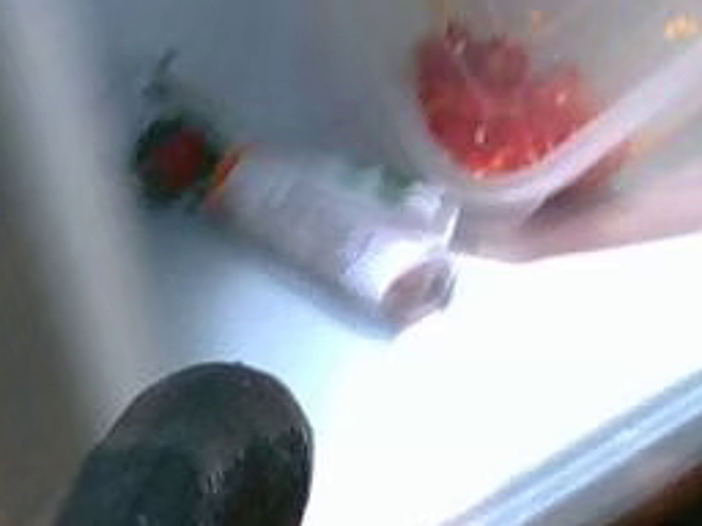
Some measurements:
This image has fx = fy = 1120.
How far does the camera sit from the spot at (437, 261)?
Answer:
Looks like 33.8 cm.
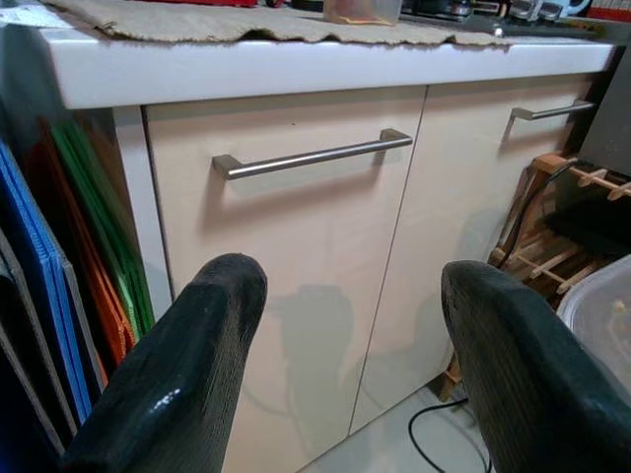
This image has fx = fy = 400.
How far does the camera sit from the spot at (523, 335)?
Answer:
Looks like 6.6 cm.
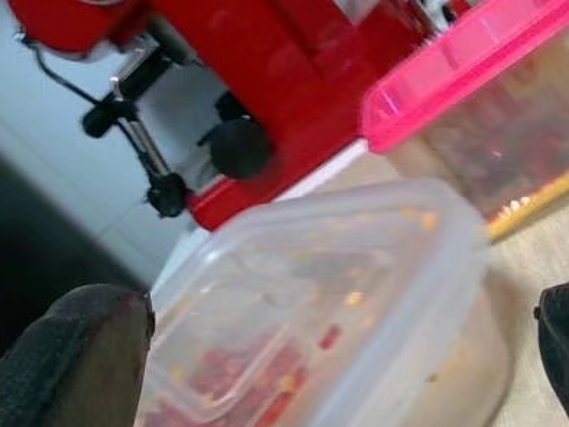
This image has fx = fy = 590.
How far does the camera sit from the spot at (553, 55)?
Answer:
Looks like 20.5 cm.
